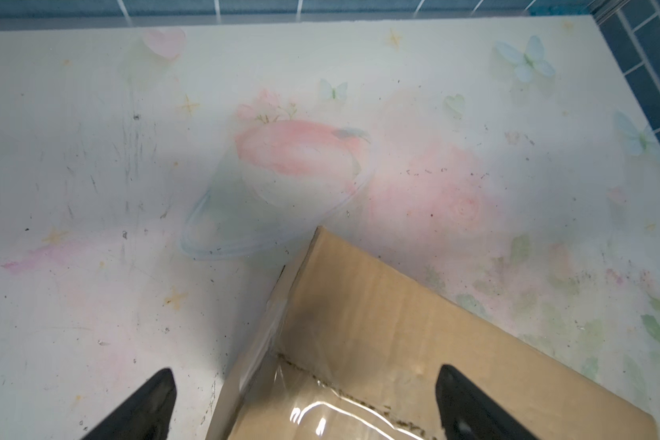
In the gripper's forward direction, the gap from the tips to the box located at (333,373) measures 0.9 inches.
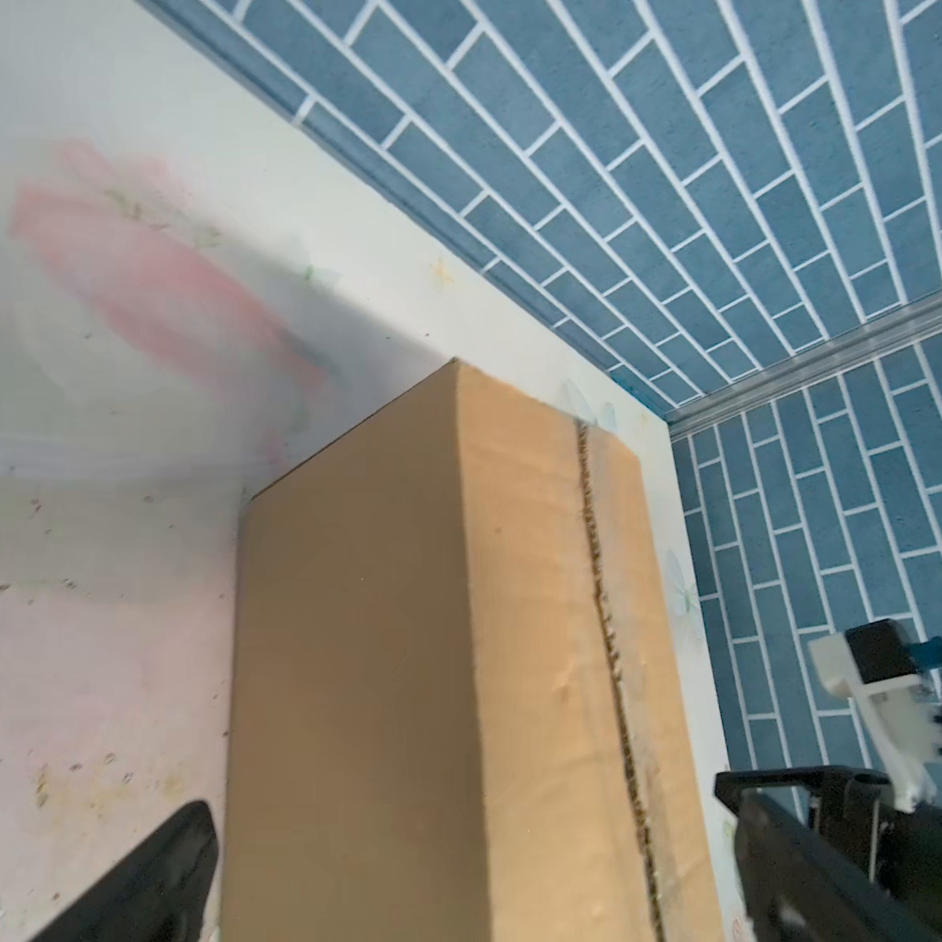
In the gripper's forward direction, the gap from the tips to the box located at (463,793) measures 1.4 inches.
